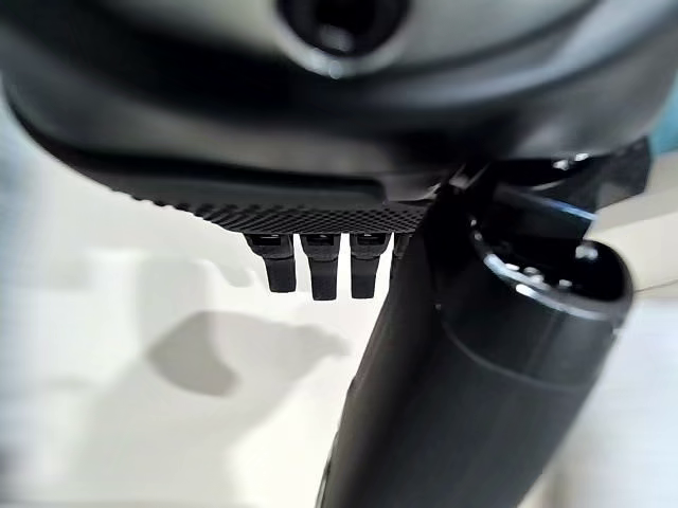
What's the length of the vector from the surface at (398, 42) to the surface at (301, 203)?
3.8 cm
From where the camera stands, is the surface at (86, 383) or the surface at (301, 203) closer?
the surface at (301, 203)
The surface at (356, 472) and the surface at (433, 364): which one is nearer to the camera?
the surface at (433, 364)
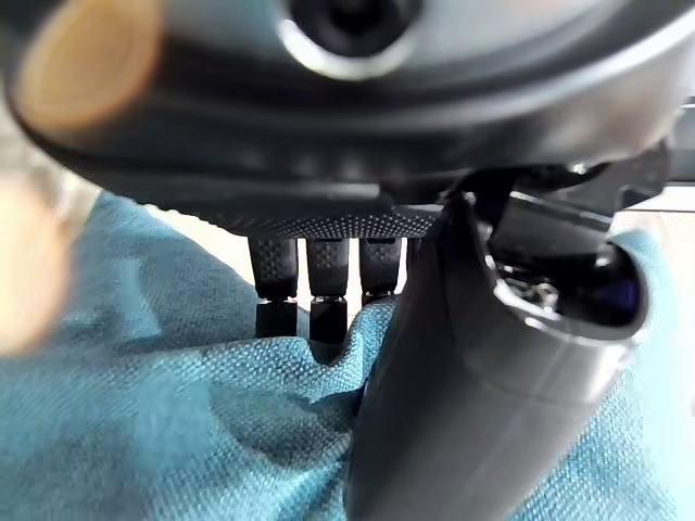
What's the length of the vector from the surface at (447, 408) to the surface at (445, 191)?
4.7 cm
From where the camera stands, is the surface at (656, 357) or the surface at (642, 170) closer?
the surface at (642, 170)
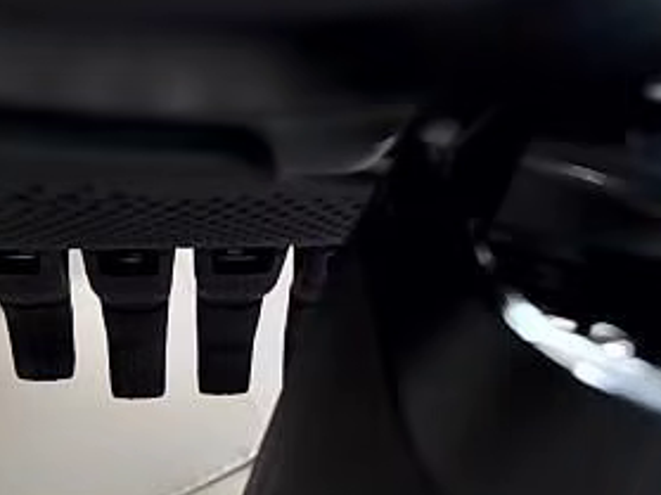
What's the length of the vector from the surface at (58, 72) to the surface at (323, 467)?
4.7 cm
